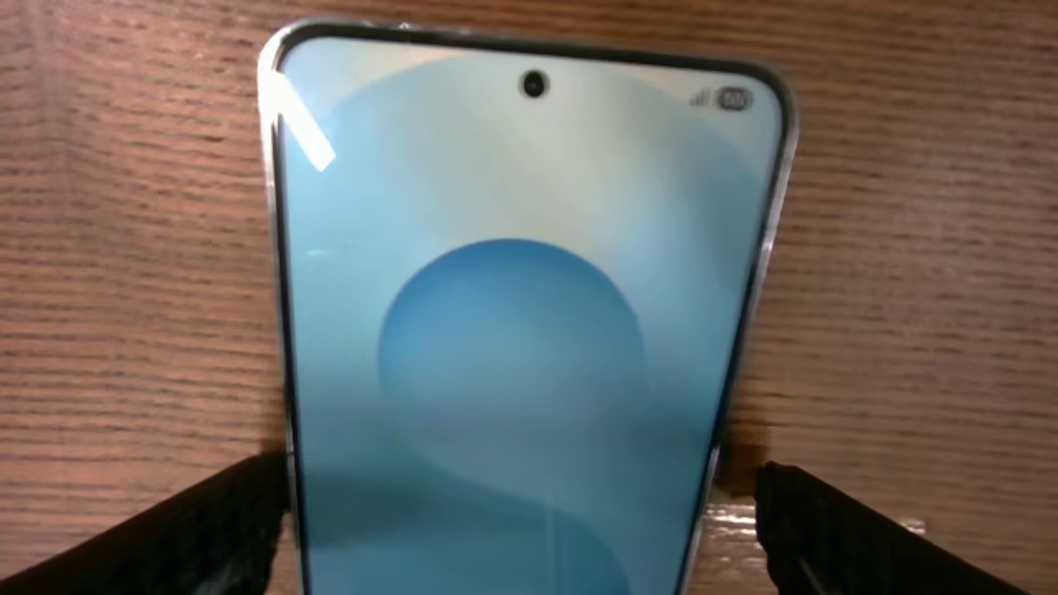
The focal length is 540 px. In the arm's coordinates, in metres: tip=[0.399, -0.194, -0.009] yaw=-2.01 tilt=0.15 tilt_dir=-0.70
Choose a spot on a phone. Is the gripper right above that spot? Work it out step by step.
Phone: at (526, 184)
Spot straight below the gripper: (524, 488)
Error right in the image ≈ 0.000 m
Error up in the image ≈ 0.054 m
Image right, in the arm's axes = (cos(yaw), sin(yaw)) = (cos(-2.01), sin(-2.01)) = (-0.425, -0.905)
Image up, in the arm's axes = (-sin(yaw), cos(yaw)) = (0.905, -0.425)
Move = error right · image right + error up · image up = 0.000 · (-0.425, -0.905) + 0.054 · (0.905, -0.425) = (0.049, -0.023) m
New position = tip + move = (0.399, -0.194) + (0.049, -0.023) = (0.448, -0.217) m
Length of the move = √(0.049² + (-0.023)²) = 0.054 m
Lined up (within 0.02 m)? 0.054 ≥ 0.02, so no
